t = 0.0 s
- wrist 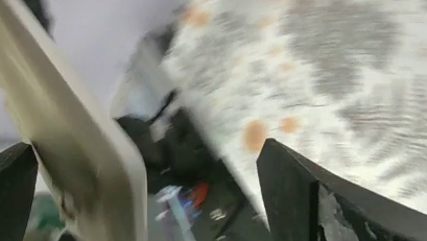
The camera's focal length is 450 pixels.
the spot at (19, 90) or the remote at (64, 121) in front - The remote at (64, 121).
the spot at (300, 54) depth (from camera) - 20.5 inches.
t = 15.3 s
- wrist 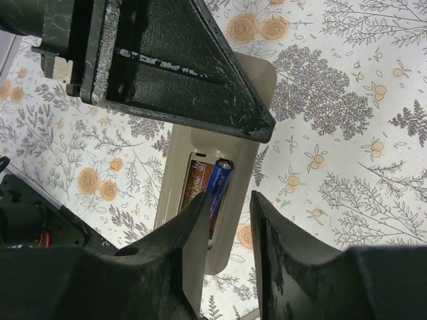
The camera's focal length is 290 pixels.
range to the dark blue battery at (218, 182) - 6.2 inches.
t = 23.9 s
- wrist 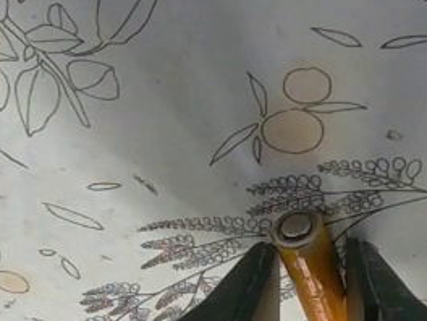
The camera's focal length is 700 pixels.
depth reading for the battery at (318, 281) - 5.7 inches.
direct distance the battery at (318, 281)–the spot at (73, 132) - 2.3 inches.
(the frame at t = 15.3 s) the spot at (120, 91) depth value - 4.9 inches.
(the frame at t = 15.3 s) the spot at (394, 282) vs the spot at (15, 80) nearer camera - The spot at (394, 282).
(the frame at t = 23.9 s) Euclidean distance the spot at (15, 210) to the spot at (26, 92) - 1.4 inches.
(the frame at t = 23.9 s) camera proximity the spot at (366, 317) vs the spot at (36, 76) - The spot at (366, 317).
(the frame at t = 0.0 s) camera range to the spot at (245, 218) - 21.8 inches.
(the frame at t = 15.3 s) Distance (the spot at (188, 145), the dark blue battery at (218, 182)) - 1.0 inches.
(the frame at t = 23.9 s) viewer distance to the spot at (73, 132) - 5.4 inches.
